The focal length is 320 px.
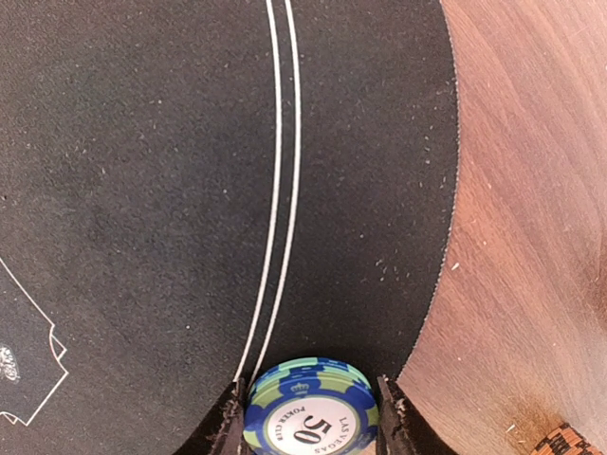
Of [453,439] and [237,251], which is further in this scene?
[453,439]

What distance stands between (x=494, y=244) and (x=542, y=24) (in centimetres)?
8.8

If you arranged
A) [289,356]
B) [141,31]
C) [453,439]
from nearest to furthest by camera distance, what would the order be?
[141,31], [289,356], [453,439]

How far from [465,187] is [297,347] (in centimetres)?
7.0

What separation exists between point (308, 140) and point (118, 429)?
0.410ft

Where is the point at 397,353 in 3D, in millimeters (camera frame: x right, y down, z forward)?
(29, 41, 96)

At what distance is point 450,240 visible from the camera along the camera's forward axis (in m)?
0.093

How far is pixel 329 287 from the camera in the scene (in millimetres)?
89

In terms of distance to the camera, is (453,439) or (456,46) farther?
(453,439)

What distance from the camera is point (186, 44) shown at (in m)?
0.072

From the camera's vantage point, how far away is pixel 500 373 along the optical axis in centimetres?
10.7

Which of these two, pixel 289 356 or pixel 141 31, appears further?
pixel 289 356

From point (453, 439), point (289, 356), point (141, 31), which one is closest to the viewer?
point (141, 31)

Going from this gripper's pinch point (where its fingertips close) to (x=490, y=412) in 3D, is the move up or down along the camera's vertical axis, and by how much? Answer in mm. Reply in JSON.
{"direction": "down", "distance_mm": 30}

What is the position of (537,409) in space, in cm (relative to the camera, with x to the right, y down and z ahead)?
(11.9, 9.6, 11.8)

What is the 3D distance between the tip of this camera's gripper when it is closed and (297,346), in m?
0.019

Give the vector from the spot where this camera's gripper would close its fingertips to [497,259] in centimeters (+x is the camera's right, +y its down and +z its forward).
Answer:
(6.3, -4.3, 0.4)

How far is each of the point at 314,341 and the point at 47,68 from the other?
118 millimetres

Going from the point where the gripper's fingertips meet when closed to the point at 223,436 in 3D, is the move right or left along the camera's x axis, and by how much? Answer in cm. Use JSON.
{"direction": "left", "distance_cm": 2.2}

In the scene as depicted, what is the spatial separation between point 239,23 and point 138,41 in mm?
29

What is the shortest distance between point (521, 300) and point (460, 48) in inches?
3.63

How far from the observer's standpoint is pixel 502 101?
0.087 metres

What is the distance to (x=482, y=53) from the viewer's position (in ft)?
0.273

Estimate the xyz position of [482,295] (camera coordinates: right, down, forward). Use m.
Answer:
(0.060, 0.024, 0.098)

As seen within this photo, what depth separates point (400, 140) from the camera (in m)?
0.084

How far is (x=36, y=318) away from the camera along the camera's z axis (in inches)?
3.18

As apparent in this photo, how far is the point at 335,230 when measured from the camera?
0.086m
